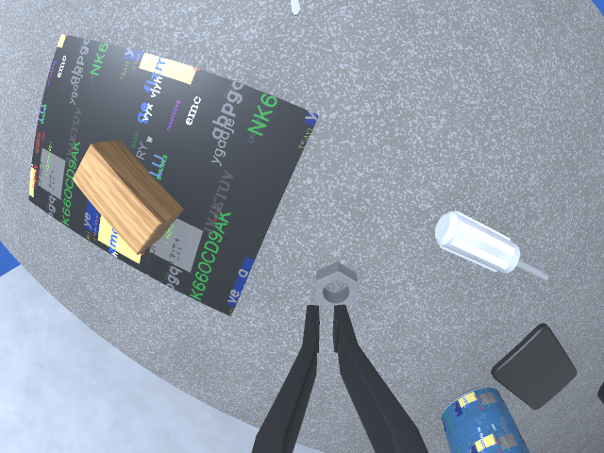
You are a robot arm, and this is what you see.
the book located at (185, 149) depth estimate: 15.6 centimetres
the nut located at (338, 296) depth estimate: 18.8 centimetres
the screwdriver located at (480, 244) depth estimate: 15.3 centimetres
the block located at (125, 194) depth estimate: 13.6 centimetres
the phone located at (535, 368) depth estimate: 20.1 centimetres
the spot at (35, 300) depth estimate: 43.5 centimetres
